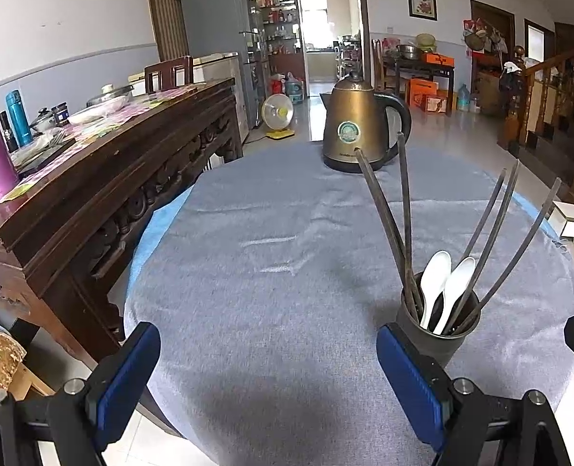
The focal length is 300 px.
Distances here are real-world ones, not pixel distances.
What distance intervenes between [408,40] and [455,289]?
4.893m

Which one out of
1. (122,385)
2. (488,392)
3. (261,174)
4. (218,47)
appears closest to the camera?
(122,385)

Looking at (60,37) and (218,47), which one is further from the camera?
(218,47)

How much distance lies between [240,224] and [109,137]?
286 mm

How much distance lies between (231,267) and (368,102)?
1.522ft

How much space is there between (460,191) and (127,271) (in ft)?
2.337

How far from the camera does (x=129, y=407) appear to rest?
71 millimetres

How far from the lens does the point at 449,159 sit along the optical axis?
2.392 ft

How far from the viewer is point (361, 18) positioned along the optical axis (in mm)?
3569

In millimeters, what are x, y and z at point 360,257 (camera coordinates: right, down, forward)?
(111, 36, 436)

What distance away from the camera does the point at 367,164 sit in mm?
231

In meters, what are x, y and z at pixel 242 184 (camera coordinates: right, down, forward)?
(-0.099, -0.110, 0.653)

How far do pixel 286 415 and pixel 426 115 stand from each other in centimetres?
409.3

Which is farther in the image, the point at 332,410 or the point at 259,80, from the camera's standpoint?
the point at 259,80

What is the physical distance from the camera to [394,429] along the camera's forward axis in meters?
0.228

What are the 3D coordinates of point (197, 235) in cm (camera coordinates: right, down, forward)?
(-15.8, 0.4, 50.2)

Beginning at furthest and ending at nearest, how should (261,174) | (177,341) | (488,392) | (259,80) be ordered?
(259,80) > (261,174) > (177,341) > (488,392)

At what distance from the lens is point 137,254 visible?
449 millimetres

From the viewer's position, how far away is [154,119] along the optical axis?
52.7 cm

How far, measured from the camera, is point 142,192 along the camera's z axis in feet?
1.732

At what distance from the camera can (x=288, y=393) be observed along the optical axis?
0.893 ft

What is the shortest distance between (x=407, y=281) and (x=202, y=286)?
0.284 meters

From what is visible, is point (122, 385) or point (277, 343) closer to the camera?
point (122, 385)
